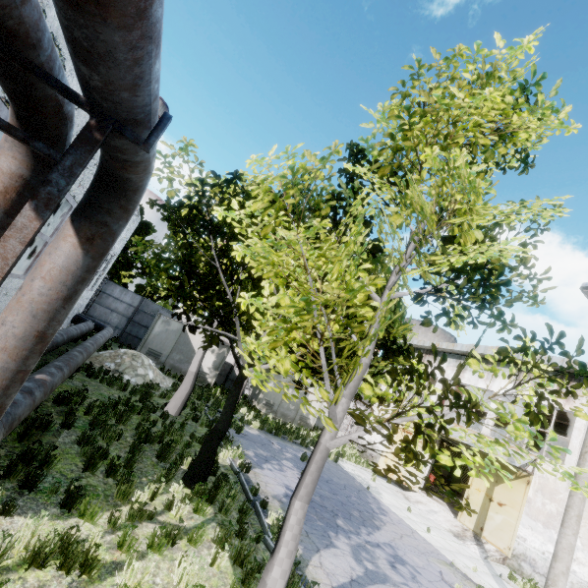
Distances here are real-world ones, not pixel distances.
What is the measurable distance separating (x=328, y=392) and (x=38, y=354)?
11.9 feet

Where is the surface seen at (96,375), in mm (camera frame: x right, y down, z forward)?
(-7831, 3239, 12363)

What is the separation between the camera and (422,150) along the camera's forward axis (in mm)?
5289

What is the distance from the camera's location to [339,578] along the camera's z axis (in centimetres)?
707

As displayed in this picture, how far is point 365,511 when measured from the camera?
41.3 feet

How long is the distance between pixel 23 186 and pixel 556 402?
20.4ft

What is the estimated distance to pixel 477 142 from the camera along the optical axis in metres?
4.85

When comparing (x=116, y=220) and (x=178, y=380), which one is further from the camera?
(x=178, y=380)

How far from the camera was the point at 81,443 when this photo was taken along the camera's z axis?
23.5ft

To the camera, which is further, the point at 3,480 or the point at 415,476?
the point at 3,480

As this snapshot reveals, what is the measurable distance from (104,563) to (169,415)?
833 centimetres

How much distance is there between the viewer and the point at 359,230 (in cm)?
331

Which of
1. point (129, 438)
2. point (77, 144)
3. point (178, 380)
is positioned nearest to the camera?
point (77, 144)

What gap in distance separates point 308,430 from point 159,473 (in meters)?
18.7

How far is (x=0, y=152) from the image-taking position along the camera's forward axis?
11.6 feet

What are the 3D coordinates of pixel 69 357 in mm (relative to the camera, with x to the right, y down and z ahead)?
(-6323, 1797, 8761)

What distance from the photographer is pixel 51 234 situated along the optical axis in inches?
339

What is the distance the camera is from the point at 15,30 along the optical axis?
232cm

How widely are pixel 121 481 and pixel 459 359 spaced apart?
2216 centimetres

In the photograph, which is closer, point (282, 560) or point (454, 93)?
point (282, 560)

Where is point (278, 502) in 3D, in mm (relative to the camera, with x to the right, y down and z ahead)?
(-465, 6353, 9435)

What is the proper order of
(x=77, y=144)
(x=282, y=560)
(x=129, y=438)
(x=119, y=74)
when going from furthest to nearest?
1. (x=129, y=438)
2. (x=282, y=560)
3. (x=77, y=144)
4. (x=119, y=74)

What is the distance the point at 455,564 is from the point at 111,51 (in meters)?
16.5
